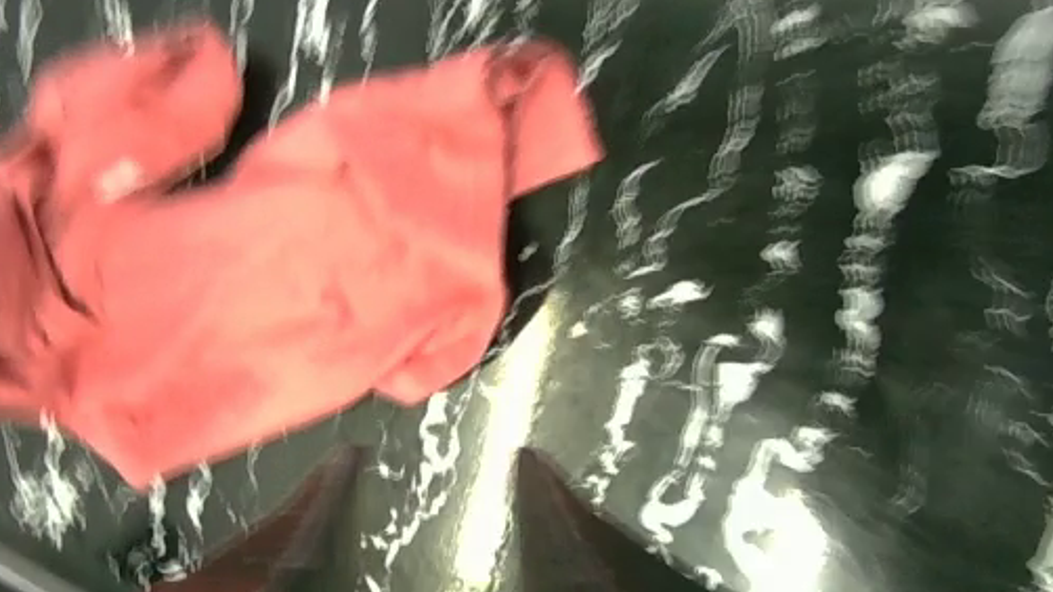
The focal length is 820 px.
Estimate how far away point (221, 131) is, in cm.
49.0
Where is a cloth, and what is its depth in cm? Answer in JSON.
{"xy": [183, 326], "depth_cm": 49.8}
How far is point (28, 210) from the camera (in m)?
0.508
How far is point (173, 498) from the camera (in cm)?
54.6
